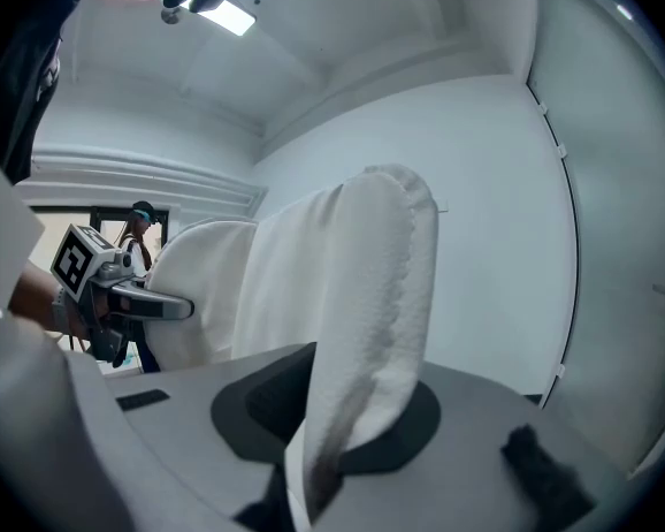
the spot at (338,113) depth: 163 centimeters
distant one of the spot at (369,161), the spot at (419,161): the spot at (369,161)
nearer of the spot at (351,158) and the spot at (453,205): the spot at (453,205)
the spot at (466,316) depth (from camera): 102 centimeters
